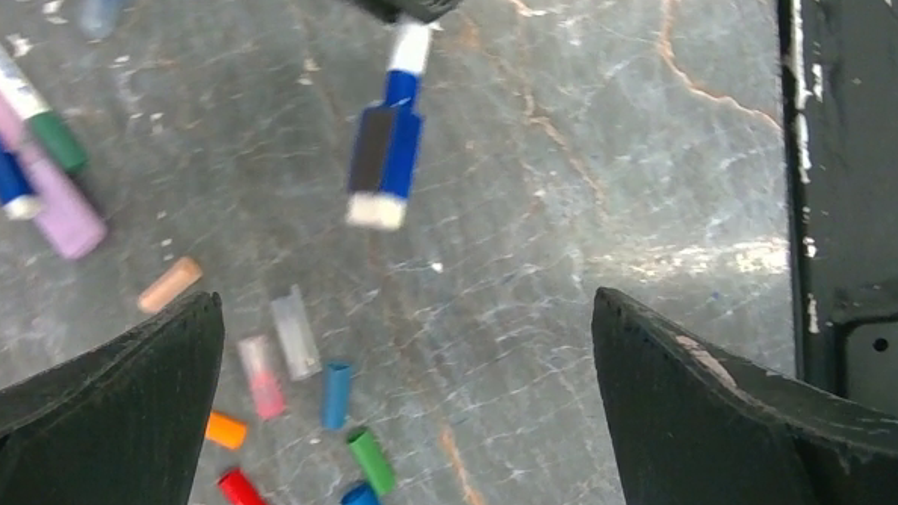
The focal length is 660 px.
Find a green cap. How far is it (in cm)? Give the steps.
Location: (365, 449)
Opposite edges: (355, 430), (388, 491)
Size in pixels = sqrt((388 - 355)**2 + (491 - 430)**2) = 69 px
True size ~ 3.4 cm
Depth = focal length * true size / size in pixels = 660 * 3.4 / 69 = 32.5 cm
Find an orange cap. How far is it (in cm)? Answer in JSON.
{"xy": [227, 430], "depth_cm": 32.0}
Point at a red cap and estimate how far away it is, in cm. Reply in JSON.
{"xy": [236, 487], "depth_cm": 32.2}
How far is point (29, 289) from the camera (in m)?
0.326
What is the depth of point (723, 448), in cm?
8.6
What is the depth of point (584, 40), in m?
0.292
